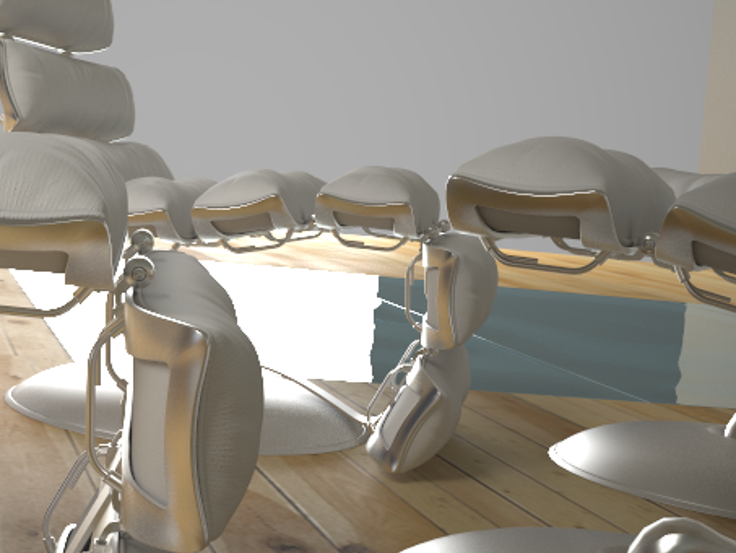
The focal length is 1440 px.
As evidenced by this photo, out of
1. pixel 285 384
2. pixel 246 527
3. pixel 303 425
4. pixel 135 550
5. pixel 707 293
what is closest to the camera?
pixel 135 550

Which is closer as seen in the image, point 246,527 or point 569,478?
point 246,527

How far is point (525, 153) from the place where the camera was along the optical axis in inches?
45.1

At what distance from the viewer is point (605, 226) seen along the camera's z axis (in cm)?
113

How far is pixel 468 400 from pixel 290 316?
3.51 ft

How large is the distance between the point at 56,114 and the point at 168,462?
1.29 metres

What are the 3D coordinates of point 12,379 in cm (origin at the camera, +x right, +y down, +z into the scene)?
(-56, 17, 227)

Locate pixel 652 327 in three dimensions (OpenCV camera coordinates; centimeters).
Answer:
(83, 14, 446)

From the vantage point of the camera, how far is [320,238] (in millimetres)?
7295

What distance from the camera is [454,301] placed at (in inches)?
73.2

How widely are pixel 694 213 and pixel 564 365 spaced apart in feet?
7.36

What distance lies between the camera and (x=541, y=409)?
2.64 meters

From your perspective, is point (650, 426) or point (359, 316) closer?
point (650, 426)

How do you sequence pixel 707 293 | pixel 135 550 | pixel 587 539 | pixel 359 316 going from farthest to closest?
1. pixel 359 316
2. pixel 587 539
3. pixel 707 293
4. pixel 135 550

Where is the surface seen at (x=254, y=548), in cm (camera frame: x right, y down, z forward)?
(-12, 27, 150)

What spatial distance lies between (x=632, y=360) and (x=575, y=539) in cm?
214

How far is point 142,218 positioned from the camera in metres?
1.89

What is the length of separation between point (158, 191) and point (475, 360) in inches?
55.3

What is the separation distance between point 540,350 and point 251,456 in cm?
274

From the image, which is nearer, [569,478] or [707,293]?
[707,293]

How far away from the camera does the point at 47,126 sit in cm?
203

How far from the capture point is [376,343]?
3.28m

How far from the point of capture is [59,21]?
2.15 metres
